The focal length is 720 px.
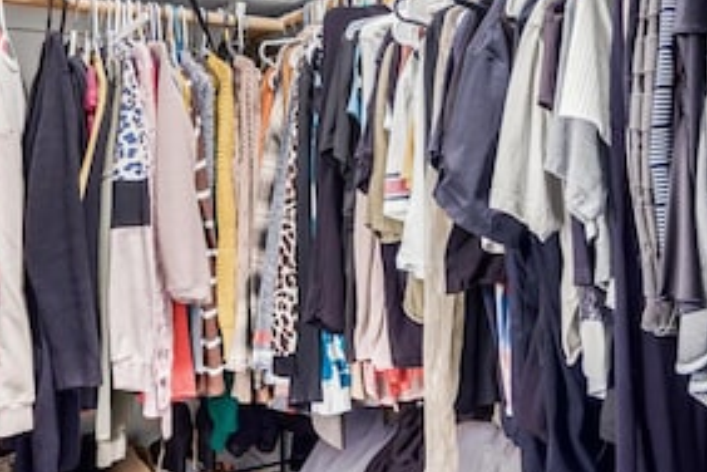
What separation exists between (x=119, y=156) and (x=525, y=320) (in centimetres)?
106

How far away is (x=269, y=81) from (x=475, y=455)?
110cm

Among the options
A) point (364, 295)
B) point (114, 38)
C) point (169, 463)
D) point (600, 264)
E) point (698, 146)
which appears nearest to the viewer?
point (698, 146)

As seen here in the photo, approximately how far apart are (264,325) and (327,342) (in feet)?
0.69

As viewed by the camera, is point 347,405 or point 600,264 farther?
point 347,405

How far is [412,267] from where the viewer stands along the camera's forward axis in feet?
4.41

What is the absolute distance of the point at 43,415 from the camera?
1.66m

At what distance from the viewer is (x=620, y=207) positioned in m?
0.98

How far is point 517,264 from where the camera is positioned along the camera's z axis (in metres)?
1.24

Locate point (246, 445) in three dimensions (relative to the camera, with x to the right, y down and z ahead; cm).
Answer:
(-34, 65, 231)

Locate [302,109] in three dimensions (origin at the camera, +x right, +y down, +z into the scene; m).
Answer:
(-0.13, -0.31, 1.73)

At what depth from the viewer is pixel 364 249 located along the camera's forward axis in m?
1.60

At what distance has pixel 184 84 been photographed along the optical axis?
1.93 metres

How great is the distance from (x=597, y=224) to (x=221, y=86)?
49.1 inches

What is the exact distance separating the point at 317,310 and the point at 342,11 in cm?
71

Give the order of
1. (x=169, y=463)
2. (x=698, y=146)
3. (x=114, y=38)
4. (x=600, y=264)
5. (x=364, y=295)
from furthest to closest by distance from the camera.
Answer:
(x=169, y=463), (x=114, y=38), (x=364, y=295), (x=600, y=264), (x=698, y=146)

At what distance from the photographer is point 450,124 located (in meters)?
1.21

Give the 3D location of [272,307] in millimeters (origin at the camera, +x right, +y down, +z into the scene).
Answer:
(-203, 170, 1794)

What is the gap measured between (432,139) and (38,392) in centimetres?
107

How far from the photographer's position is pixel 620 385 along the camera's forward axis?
3.23ft

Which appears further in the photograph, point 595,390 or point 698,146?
point 595,390

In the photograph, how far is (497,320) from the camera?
1.39m
